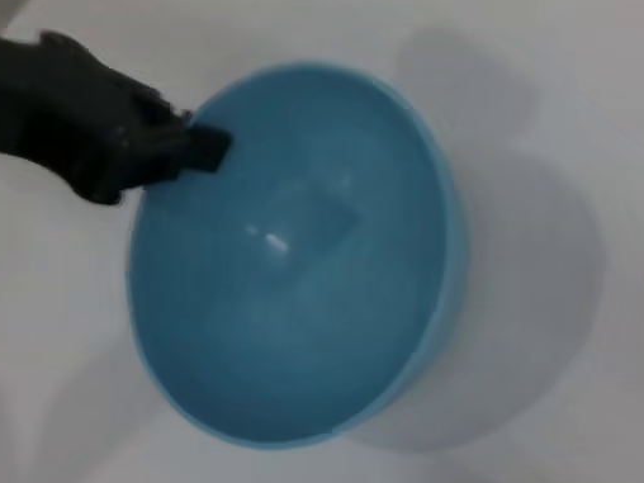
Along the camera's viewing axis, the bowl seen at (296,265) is 0.394 m out.
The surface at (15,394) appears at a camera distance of 0.470 m.
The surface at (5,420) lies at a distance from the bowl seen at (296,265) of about 0.210 m.
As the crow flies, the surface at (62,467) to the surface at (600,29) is 0.381 m.
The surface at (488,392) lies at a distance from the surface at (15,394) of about 0.287 m.
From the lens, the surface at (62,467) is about 0.433 m away.
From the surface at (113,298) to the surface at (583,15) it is 0.318 m.
